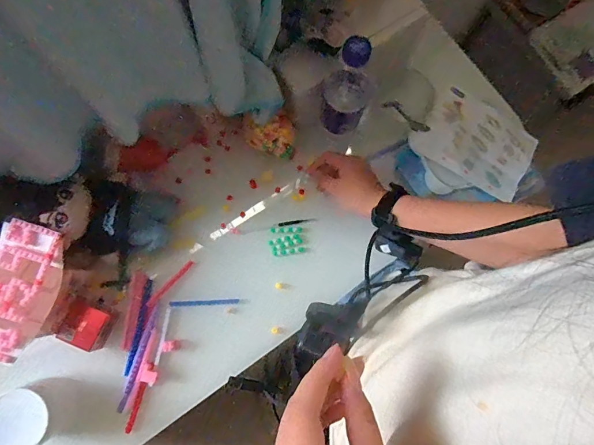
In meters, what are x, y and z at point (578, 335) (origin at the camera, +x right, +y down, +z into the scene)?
(0.134, 0.054, 0.179)

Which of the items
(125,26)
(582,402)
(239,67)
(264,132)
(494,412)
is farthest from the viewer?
(264,132)

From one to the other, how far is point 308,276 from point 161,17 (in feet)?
1.307

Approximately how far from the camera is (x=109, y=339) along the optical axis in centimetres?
54.1

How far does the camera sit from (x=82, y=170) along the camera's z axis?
19.74 inches

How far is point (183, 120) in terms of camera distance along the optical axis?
536 millimetres

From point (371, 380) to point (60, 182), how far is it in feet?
1.467

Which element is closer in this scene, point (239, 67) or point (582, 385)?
point (582, 385)

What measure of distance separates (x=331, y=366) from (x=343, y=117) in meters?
0.409

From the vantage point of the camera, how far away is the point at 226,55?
1.601ft

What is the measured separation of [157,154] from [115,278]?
0.189 m

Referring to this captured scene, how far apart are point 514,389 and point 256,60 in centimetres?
45.7

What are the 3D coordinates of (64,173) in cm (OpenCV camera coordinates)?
(-30.2, -6.4, 48.9)

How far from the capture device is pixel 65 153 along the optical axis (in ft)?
1.594

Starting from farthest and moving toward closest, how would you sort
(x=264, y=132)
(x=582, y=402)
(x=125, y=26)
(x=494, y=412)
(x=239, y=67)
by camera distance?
(x=264, y=132) > (x=239, y=67) > (x=125, y=26) > (x=494, y=412) > (x=582, y=402)

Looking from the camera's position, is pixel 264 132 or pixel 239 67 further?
pixel 264 132

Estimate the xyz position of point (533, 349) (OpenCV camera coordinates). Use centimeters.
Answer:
(12.3, 6.6, 19.5)

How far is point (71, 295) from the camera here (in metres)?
0.511

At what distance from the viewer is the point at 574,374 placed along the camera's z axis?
17.2 cm

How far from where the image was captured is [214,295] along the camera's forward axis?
568 millimetres

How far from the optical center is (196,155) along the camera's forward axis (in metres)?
0.563

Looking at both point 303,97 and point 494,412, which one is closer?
point 494,412

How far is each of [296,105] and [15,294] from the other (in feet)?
1.425
